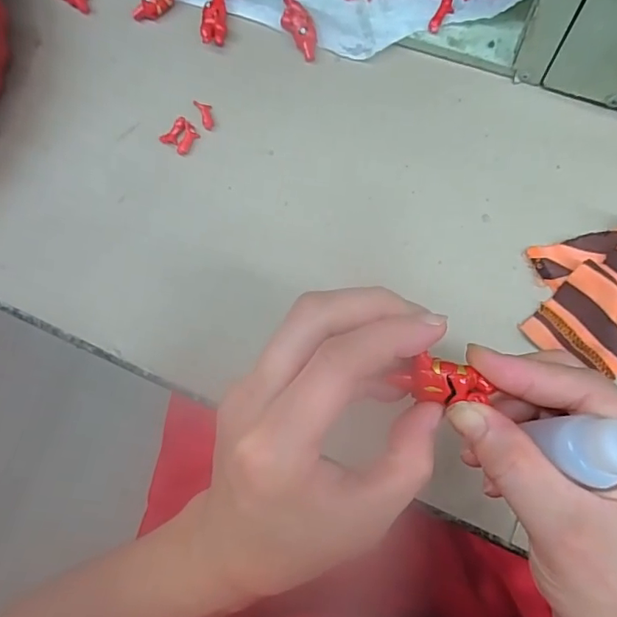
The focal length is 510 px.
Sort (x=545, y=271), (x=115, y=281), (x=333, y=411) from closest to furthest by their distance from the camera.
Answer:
(x=333, y=411), (x=545, y=271), (x=115, y=281)

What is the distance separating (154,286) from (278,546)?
0.214 meters

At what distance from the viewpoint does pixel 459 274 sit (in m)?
0.318

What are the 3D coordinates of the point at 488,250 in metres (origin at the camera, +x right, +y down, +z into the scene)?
(0.113, -0.036, 0.319)

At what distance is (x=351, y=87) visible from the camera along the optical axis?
0.343m

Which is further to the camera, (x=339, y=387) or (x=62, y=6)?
(x=62, y=6)

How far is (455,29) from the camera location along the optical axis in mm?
328

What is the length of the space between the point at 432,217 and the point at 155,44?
9.28 inches

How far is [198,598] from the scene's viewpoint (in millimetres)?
210

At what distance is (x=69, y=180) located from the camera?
1.172 feet

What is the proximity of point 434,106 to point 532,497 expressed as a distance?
254mm

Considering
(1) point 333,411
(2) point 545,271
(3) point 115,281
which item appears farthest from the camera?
(3) point 115,281

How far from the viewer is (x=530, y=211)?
31.8 cm

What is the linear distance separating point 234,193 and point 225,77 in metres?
0.087

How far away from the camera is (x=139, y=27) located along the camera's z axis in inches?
14.55

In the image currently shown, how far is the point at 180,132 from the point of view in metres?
0.352

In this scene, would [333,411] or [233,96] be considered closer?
[333,411]

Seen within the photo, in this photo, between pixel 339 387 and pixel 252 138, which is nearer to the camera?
pixel 339 387

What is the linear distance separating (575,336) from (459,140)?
14.3 cm

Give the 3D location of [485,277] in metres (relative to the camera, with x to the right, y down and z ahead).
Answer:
(0.110, -0.019, 0.316)

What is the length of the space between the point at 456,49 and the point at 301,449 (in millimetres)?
285

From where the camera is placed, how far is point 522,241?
317mm

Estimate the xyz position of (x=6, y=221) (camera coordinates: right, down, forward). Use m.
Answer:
(-0.214, -0.061, 0.360)
